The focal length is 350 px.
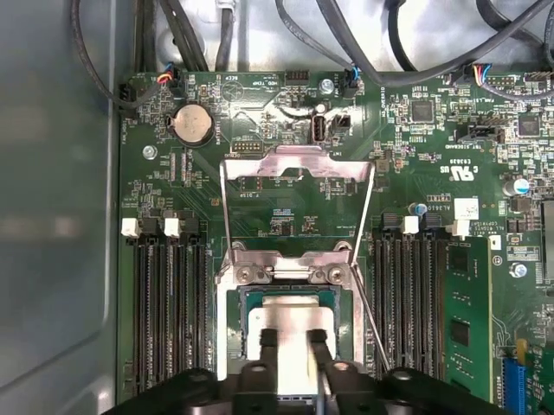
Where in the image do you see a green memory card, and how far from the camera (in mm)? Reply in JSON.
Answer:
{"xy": [463, 320], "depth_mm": 158}

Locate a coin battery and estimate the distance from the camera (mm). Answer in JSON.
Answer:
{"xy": [193, 126], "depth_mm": 177}

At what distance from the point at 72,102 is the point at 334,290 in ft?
0.484

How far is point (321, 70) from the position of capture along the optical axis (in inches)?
7.80

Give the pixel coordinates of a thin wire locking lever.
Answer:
[373,324]

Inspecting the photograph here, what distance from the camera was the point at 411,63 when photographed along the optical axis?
188mm

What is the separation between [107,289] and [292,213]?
0.101 m

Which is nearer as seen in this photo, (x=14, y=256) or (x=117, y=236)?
(x=14, y=256)

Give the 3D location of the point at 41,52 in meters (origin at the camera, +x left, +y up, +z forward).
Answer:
(0.086, 0.059, 0.125)

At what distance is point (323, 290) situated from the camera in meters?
0.173

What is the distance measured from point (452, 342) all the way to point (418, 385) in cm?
8.4

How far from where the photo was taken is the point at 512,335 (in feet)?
0.585

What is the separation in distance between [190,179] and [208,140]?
0.023m

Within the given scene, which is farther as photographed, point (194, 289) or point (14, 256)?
point (194, 289)

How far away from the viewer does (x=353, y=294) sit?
0.177 m

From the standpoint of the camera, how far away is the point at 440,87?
18.5 centimetres

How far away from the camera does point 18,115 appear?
114 mm

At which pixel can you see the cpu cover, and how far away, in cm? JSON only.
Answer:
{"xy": [299, 162], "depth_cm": 13.4}

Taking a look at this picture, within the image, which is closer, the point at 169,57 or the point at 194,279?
the point at 194,279

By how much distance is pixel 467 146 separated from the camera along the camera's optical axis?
18.3 cm

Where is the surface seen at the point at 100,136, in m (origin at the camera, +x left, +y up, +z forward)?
(0.086, 0.037, 0.168)
